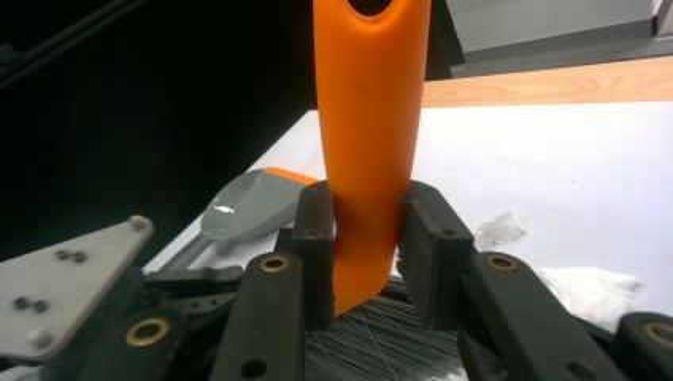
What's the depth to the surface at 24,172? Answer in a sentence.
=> Seen from the camera, the surface at 24,172 lies at a depth of 570 millimetres.
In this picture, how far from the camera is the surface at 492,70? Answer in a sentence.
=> In this image, the depth of the surface at 492,70 is roughly 1560 millimetres.
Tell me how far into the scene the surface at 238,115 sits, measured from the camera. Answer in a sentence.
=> Looking through the camera, the surface at 238,115 is about 762 millimetres away.
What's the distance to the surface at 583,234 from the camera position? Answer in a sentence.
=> The scene depth at the surface at 583,234 is 230 millimetres.
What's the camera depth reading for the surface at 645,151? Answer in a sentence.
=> The estimated depth of the surface at 645,151 from the camera is 251 millimetres.
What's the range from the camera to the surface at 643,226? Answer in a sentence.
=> In camera coordinates, the surface at 643,226 has a depth of 215 millimetres.
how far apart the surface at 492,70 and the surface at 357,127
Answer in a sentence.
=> The estimated distance from the surface at 357,127 to the surface at 492,70 is 1725 millimetres.
